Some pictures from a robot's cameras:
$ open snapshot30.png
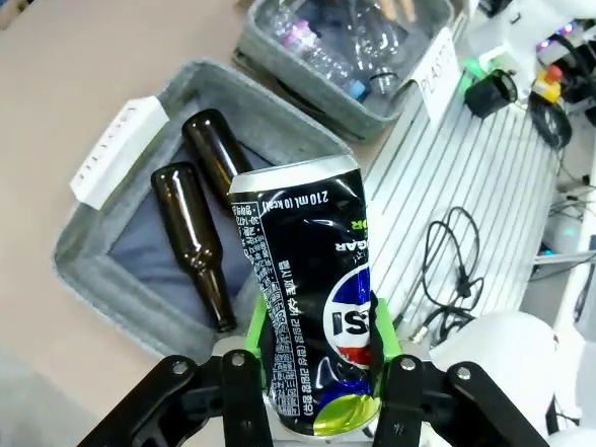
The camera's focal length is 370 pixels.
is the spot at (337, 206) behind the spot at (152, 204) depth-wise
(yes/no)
no
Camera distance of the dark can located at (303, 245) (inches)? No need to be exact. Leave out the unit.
5
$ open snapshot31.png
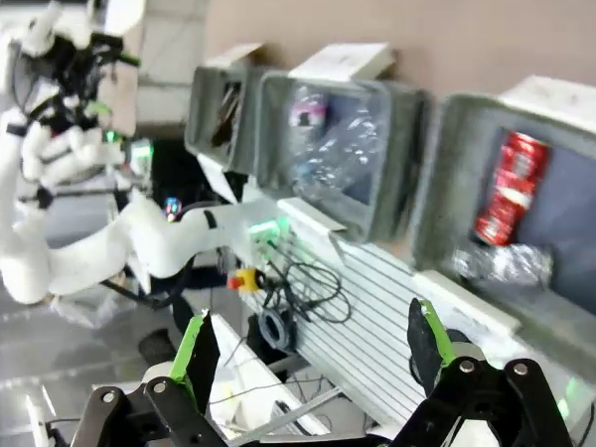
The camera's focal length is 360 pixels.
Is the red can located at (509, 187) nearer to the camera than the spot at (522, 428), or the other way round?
spot at (522, 428)
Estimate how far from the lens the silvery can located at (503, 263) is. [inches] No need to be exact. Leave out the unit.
15
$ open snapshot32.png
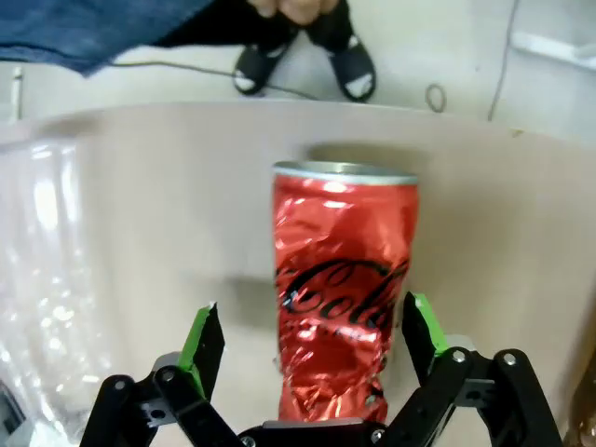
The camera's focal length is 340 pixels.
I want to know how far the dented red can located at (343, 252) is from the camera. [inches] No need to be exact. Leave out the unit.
4
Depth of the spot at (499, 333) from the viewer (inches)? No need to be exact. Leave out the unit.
6
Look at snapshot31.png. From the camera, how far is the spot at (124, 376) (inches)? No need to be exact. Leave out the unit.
127
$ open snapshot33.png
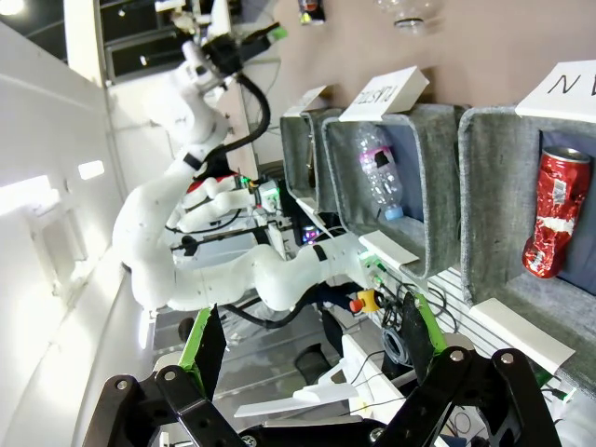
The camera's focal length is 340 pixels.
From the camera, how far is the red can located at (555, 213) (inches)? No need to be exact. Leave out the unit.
10
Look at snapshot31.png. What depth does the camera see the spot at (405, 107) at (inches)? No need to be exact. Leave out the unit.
17
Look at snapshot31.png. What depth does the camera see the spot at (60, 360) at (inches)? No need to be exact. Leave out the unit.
117
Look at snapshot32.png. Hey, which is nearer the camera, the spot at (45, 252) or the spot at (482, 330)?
spot at (482, 330)
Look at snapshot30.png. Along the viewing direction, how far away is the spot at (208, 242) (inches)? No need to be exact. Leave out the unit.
15
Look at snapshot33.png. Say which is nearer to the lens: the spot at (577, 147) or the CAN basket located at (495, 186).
spot at (577, 147)
